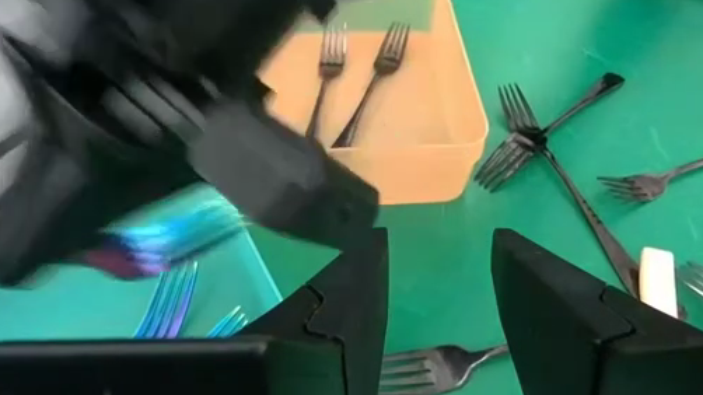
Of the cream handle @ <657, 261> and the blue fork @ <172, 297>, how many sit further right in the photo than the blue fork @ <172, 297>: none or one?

one

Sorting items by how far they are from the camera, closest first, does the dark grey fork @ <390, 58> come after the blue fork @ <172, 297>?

yes

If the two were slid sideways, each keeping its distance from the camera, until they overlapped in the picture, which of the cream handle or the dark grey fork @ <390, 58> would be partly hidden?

the dark grey fork

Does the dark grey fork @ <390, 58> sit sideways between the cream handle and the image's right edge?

no

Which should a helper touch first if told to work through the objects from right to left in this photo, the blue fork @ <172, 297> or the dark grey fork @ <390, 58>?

the dark grey fork

